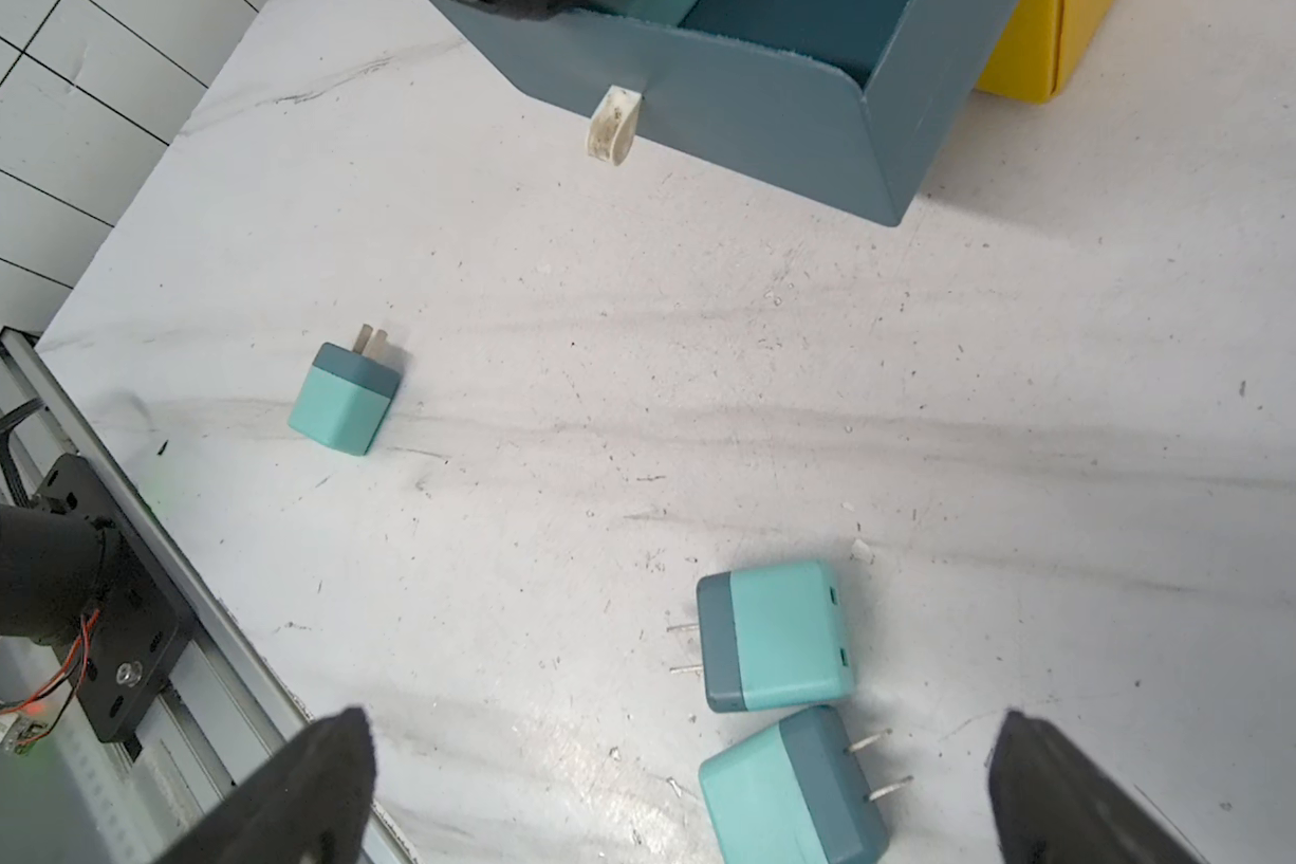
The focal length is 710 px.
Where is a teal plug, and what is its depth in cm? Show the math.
Location: (351, 385)
Endpoints: (324, 444), (374, 330)
Span in pixels = sqrt((374 - 324)^2 + (444 - 330)^2) = 124 px
True span: about 6.6 cm
Distance = focal length * true span / span in pixels = 710 * 6.6 / 124 = 37.8 cm
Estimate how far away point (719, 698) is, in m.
0.231
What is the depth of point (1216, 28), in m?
0.269
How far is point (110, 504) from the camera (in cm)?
43.5
